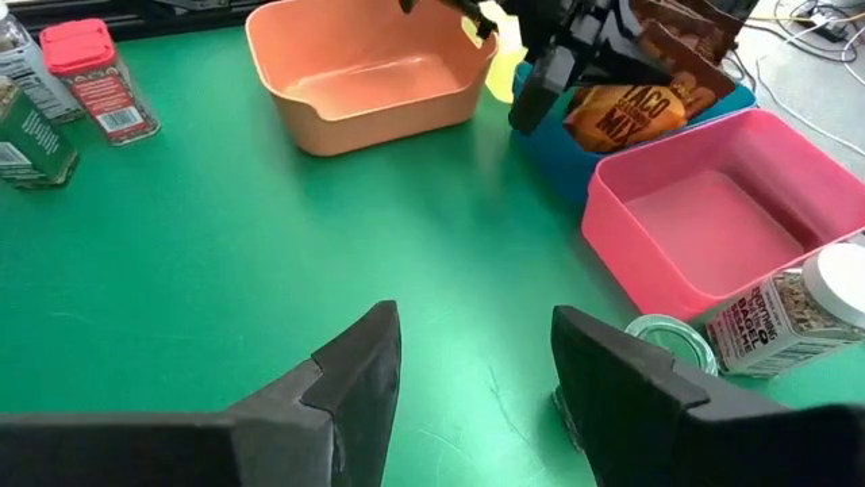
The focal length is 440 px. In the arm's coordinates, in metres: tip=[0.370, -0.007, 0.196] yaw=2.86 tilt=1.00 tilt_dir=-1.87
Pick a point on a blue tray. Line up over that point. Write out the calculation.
Blue tray: at (565, 164)
Where the gripper would land: (450, 469)
Gap right in the picture: about 0.098 m
Gap up in the picture: about 0.224 m
Picture right, in the arm's axes = (cos(yaw), sin(yaw)) = (cos(2.86), sin(2.86)) = (-0.961, 0.278)
Picture up, in the arm's axes = (-sin(yaw), cos(yaw)) = (-0.278, -0.961)
Move = gap right * picture right + gap up * picture up = 0.098 * (-0.961, 0.278) + 0.224 * (-0.278, -0.961) = (-0.156, -0.188) m
Target = tip + move = (0.370, -0.007) + (-0.156, -0.188) = (0.214, -0.195) m
Distance to move = sqrt((-0.156)^2 + (-0.188)^2) = 0.244 m
Already lined up (within 0.02 m)? 0.244 >= 0.02, so no
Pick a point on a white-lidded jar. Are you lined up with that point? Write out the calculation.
White-lidded jar: at (794, 319)
Where the gripper would land: (450, 469)
Gap right in the picture: about 0.192 m
Gap up in the picture: about 0.064 m
Picture right, in the arm's axes = (cos(yaw), sin(yaw)) = (cos(2.86), sin(2.86)) = (-0.961, 0.278)
Picture up, in the arm's axes = (-sin(yaw), cos(yaw)) = (-0.278, -0.961)
Move = gap right * picture right + gap up * picture up = 0.192 * (-0.961, 0.278) + 0.064 * (-0.278, -0.961) = (-0.202, -0.008) m
Target = tip + move = (0.370, -0.007) + (-0.202, -0.008) = (0.168, -0.015) m
Distance to move = sqrt((-0.202)^2 + (-0.008)^2) = 0.202 m
Lined up (within 0.02 m)? 0.202 >= 0.02, so no
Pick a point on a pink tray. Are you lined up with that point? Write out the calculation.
Pink tray: at (722, 202)
Where the gripper would land: (450, 469)
Gap right in the picture: about 0.249 m
Gap up in the picture: about 0.217 m
Picture right, in the arm's axes = (cos(yaw), sin(yaw)) = (cos(2.86), sin(2.86)) = (-0.961, 0.278)
Picture up, in the arm's axes = (-sin(yaw), cos(yaw)) = (-0.278, -0.961)
Move = gap right * picture right + gap up * picture up = 0.249 * (-0.961, 0.278) + 0.217 * (-0.278, -0.961) = (-0.300, -0.139) m
Target = tip + move = (0.370, -0.007) + (-0.300, -0.139) = (0.070, -0.146) m
Distance to move = sqrt((-0.300)^2 + (-0.139)^2) = 0.331 m
Lined up (within 0.02 m)? 0.331 >= 0.02, so no
